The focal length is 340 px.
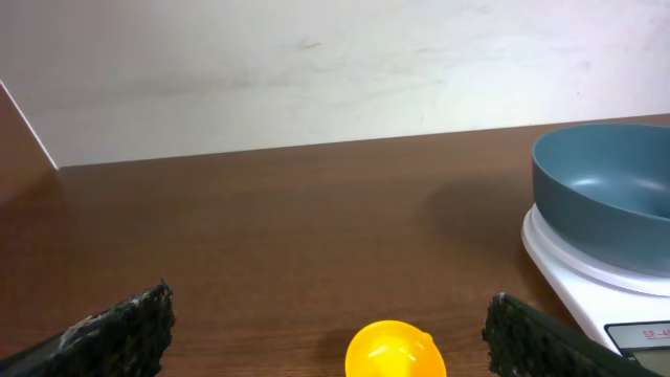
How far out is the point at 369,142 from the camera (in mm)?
603

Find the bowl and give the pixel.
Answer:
(606, 194)

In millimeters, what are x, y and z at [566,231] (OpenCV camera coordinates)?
(187, 35, 272)

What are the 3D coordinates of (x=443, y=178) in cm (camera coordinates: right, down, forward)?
(15.1, -1.4, 47.6)

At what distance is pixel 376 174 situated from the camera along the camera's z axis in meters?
0.503

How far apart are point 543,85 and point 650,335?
46.1 cm

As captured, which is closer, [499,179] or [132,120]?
[499,179]

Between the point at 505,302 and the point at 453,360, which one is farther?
the point at 453,360

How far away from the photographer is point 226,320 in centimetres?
30.2

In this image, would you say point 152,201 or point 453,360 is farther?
point 152,201

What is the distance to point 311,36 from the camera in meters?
0.541

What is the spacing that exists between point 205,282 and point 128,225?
7.27 inches

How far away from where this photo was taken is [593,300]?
258 millimetres

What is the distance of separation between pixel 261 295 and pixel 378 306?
0.365 ft

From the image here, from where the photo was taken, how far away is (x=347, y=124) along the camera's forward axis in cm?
61.4

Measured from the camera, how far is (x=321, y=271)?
0.343 metres

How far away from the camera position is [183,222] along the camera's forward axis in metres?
0.445

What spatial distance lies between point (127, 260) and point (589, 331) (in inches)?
17.71
